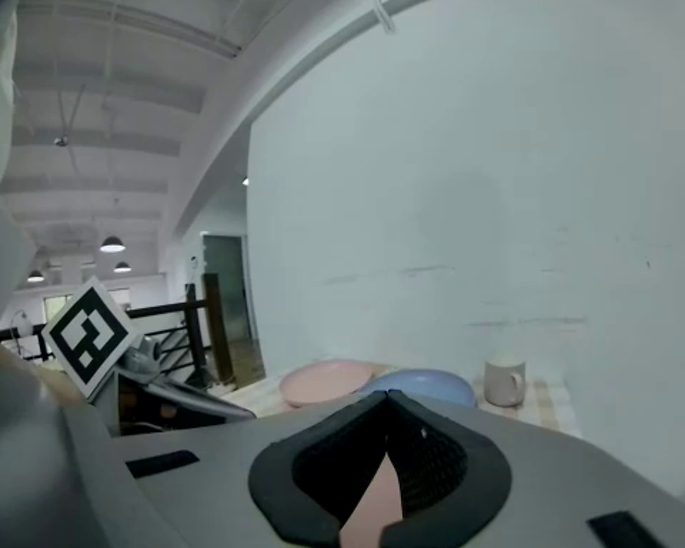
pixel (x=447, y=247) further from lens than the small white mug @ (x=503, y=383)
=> yes
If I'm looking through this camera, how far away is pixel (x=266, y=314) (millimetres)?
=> ~1139 millimetres
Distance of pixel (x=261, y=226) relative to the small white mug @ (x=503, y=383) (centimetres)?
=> ~119 centimetres
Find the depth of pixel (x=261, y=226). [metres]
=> ~1.13 metres
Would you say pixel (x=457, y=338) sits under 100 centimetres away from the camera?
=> yes
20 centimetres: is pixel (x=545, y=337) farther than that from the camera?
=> yes
